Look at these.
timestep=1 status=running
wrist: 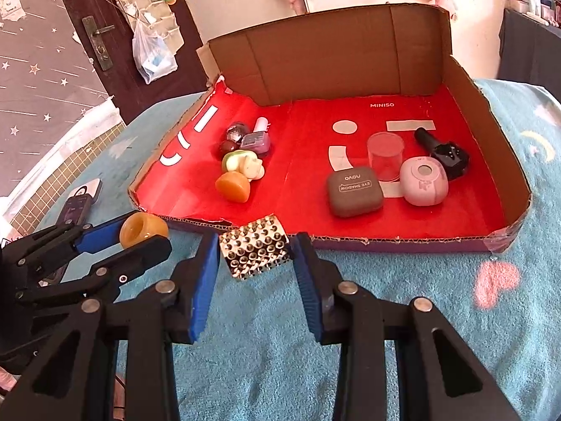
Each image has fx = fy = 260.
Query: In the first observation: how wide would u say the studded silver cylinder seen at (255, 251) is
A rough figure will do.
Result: 28 millimeters
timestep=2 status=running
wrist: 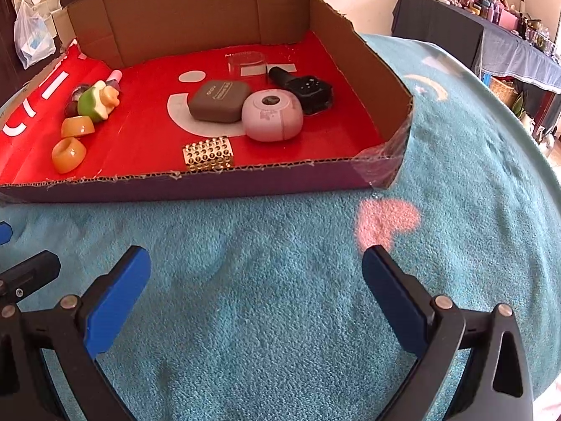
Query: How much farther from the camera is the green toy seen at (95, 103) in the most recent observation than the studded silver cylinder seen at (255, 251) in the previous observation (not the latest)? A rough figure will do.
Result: 107 millimeters
